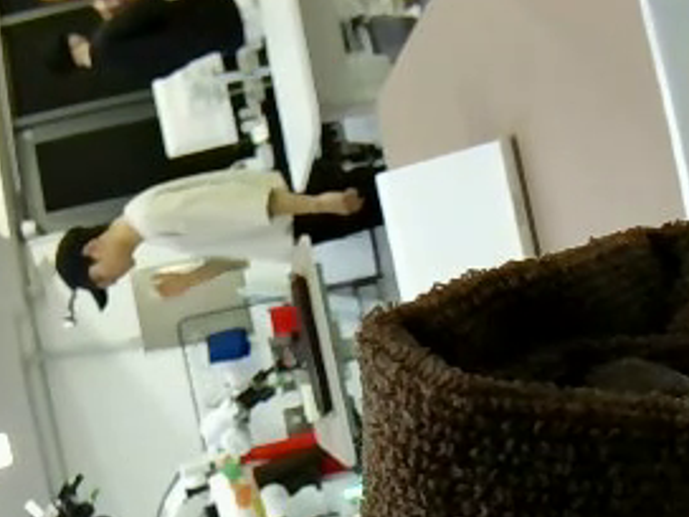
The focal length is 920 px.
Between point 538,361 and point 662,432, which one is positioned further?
point 538,361

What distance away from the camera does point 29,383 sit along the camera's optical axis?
18.949ft

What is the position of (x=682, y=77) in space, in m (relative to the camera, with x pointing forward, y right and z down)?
(0.369, 0.141, -0.080)

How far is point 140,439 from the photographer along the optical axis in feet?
19.294

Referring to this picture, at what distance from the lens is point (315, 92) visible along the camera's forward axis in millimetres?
1917

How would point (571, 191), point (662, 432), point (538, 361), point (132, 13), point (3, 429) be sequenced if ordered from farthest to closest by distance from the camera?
1. point (3, 429)
2. point (132, 13)
3. point (571, 191)
4. point (538, 361)
5. point (662, 432)

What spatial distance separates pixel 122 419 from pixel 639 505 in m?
6.088

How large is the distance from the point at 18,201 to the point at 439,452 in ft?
20.213

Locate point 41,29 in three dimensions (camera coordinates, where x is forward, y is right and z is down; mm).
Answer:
(5680, -1942, -1526)

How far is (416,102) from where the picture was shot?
0.929 m

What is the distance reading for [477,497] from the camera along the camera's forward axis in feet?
0.265

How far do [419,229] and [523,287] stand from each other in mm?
602

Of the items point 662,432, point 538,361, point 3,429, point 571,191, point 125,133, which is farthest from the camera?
point 125,133

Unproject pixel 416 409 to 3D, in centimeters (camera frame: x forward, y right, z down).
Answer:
(8.4, 0.7, 1.4)

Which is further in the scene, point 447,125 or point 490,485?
point 447,125

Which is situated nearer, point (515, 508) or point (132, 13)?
point (515, 508)

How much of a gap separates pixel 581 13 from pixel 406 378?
465mm

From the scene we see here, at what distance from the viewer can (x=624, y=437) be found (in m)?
0.077

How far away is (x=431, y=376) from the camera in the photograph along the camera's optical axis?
84 mm

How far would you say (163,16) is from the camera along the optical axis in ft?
13.259

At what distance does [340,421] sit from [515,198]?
185.0 cm

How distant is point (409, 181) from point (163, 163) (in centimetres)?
544.7

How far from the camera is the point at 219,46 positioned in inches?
170.93
